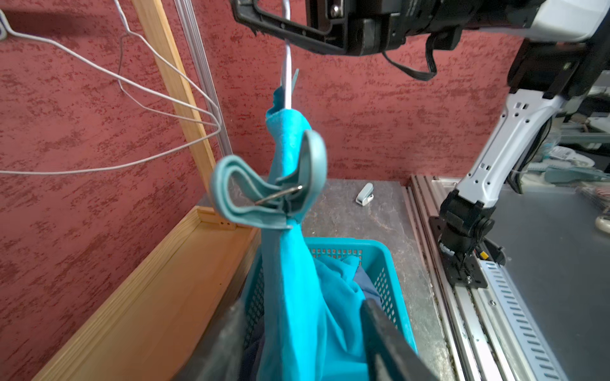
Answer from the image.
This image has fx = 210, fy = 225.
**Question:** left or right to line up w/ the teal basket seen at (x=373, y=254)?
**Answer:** right

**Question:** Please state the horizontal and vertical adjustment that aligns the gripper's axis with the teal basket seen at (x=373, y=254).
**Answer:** 14.4cm to the right and 21.8cm down

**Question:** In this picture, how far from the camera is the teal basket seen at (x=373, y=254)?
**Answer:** about 43.3cm

